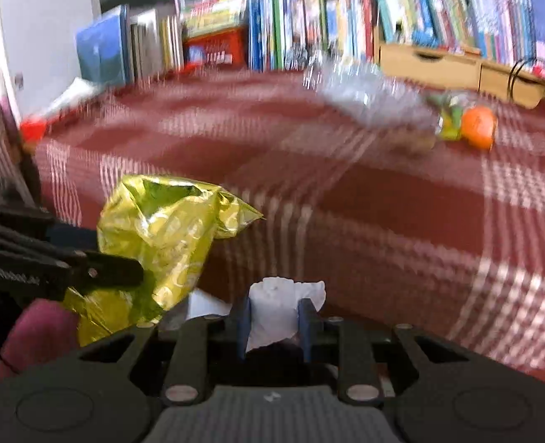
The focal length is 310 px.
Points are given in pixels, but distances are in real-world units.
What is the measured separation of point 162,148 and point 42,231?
18.6 cm

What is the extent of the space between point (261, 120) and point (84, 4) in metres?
0.810

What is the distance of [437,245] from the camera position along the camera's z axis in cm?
17.6

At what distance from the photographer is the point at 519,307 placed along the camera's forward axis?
0.480 feet

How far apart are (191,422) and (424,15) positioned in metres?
0.854

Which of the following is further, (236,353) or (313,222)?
(313,222)

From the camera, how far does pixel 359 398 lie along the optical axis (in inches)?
2.10

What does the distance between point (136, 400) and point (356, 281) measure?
18.3 cm

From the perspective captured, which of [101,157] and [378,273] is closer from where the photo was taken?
[378,273]

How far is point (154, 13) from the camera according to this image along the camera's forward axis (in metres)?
0.717

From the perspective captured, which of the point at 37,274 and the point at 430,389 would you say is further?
the point at 37,274

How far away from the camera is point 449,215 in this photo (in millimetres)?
195

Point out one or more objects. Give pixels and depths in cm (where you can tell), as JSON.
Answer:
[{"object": "crushed clear plastic bottle", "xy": [369, 97]}, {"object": "orange toy fruit", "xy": [480, 128], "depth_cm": 27.3}, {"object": "wooden drawer box", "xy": [432, 65], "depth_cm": 58.7}, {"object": "red plaid blanket", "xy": [402, 222], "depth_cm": 19.5}]

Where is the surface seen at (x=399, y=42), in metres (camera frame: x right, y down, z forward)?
(0.313, -0.445, 0.630)

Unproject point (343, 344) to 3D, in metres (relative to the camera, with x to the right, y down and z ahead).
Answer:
(0.019, 0.033, 0.077)

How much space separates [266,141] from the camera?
330mm

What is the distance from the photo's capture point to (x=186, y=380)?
5.9 centimetres

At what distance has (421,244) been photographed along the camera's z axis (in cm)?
18.0
